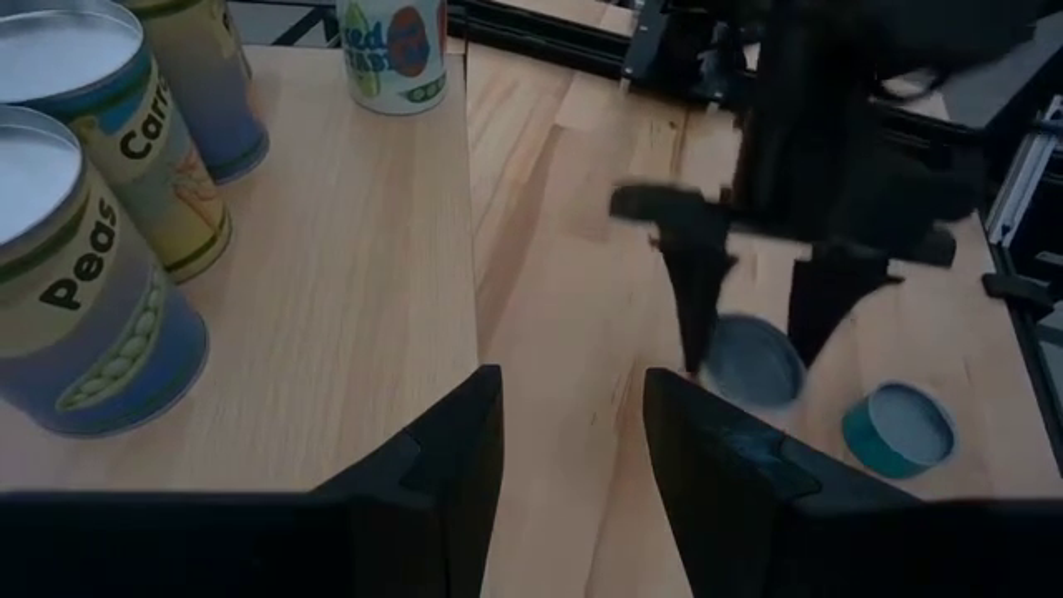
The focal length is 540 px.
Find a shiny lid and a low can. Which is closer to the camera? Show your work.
Shiny lid: pixel (39, 142), depth ≈ 15.9 cm
Low can: pixel (392, 32), depth ≈ 29.1 cm
Compare the depths: 15.9 < 29.1
Closer to the camera: shiny lid
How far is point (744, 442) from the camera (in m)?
0.073
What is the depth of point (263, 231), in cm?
27.0
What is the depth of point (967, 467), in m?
0.407
